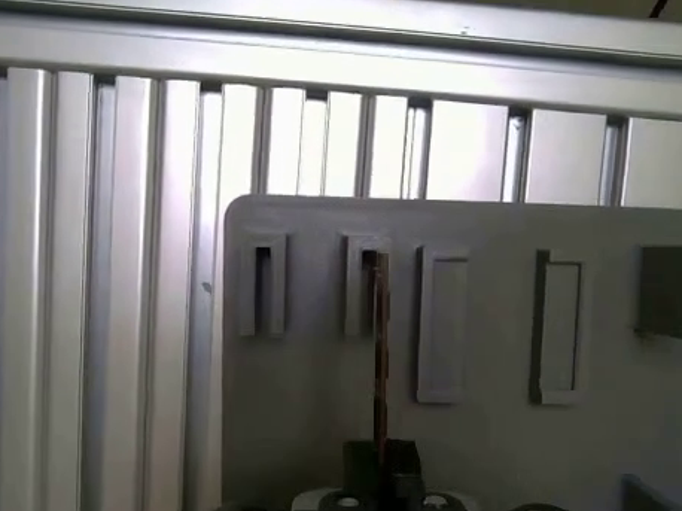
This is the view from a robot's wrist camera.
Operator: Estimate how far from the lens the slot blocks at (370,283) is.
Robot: In this image, the depth of the slot blocks at (370,283) is roughly 0.216 metres.
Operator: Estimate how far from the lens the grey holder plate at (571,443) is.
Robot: In this image, the depth of the grey holder plate at (571,443) is roughly 0.229 metres.
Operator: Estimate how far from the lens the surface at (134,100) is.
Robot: In this image, the depth of the surface at (134,100) is roughly 0.224 metres.
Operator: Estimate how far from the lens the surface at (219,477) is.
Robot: In this image, the depth of the surface at (219,477) is roughly 0.226 metres.
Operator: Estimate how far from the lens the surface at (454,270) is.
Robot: In this image, the depth of the surface at (454,270) is roughly 0.218 metres.
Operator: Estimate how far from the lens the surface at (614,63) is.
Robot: In this image, the depth of the surface at (614,63) is roughly 0.239 metres.
